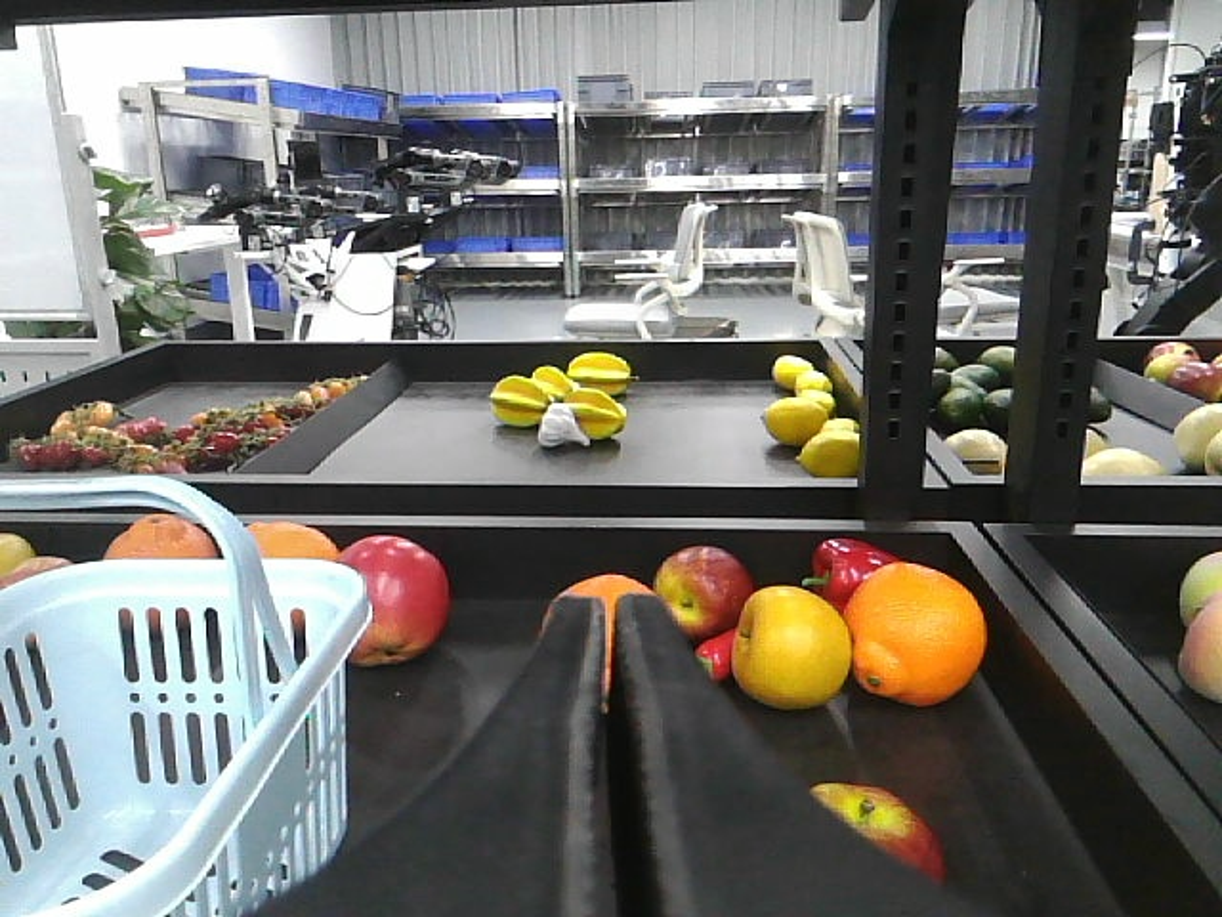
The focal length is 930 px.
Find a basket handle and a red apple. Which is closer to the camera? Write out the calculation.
Basket handle: pixel (155, 491), depth ≈ 37.6 cm
Red apple: pixel (405, 577), depth ≈ 70.9 cm
Depths: 37.6 < 70.9
Closer to the camera: basket handle
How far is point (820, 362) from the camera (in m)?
1.53
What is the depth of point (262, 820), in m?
0.40
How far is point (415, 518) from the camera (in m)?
0.84
